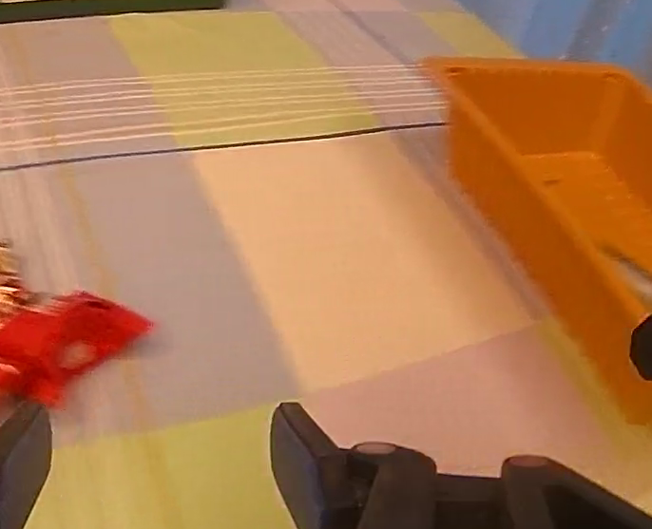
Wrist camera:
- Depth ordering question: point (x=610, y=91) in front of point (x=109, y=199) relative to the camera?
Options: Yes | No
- No
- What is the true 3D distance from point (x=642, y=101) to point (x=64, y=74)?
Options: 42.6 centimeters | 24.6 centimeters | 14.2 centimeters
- 42.6 centimeters
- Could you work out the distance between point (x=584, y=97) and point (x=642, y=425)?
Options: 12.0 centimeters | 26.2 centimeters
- 26.2 centimeters
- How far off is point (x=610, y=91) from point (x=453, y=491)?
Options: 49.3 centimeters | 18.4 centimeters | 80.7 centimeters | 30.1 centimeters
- 49.3 centimeters
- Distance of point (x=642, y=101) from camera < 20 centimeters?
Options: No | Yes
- No
